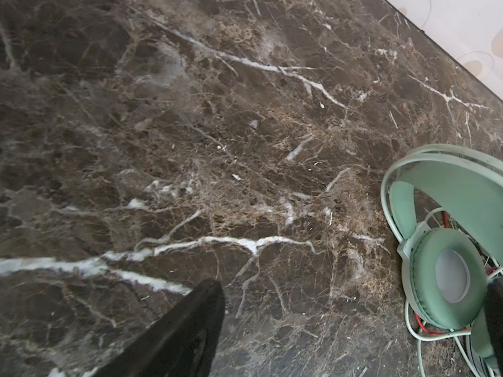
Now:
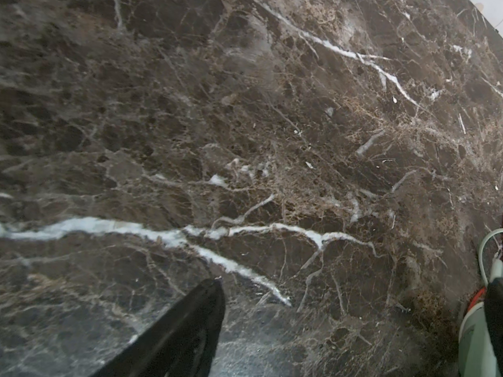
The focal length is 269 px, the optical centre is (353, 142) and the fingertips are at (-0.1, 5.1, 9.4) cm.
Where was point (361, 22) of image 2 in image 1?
[280, 37]
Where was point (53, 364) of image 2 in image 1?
out of view
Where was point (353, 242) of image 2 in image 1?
[290, 243]
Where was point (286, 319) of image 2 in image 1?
[224, 327]
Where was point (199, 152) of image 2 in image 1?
[113, 179]
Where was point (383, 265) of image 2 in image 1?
[323, 261]
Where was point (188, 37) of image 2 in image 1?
[92, 70]
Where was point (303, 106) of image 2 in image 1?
[224, 122]
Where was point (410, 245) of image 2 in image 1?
[350, 238]
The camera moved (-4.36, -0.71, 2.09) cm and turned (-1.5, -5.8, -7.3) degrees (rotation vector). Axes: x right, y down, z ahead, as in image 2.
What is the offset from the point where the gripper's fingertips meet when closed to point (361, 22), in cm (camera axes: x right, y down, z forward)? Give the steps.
Same point in image 1: (280, 37)
Lens distortion: small
Corrected for the turn = (280, 37) rotated by (1.5, 5.8, 7.3) degrees = (322, 24)
Parallax in x = 322 - 361 = -39 px
Pixels from centre = 322 - 353 = -31 px
Depth = (focal length * move right - pixels from centre * move ahead) / parallax = (269 * (-4.36) - (-31) * 2.09) / (-39) = (-1172.84 - (-64.79)) / (-39) = -1108.05 / (-39) = 28.4 cm
Right of the camera ~ 0.9 cm
Down from the camera ~ -11.9 cm
From the fingertips = (right, down, depth) - fingertips = (0.9, -11.9, 28.4) - (-0.1, 5.1, 9.4) = (1.0, -17.0, 19.0) cm
Would the fingertips close on that exact spot? no
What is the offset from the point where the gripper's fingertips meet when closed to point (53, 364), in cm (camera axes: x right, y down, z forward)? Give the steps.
Same point in image 1: out of view, so can't triangulate
Estimated depth ~ 13.2 cm
Right of the camera ~ -14.8 cm
Down from the camera ~ 10.2 cm
From the fingertips = (right, down, depth) - fingertips = (-14.8, 10.2, 13.2) - (-0.1, 5.1, 9.4) = (-14.7, 5.1, 3.8) cm
Would the fingertips close on that exact spot? no
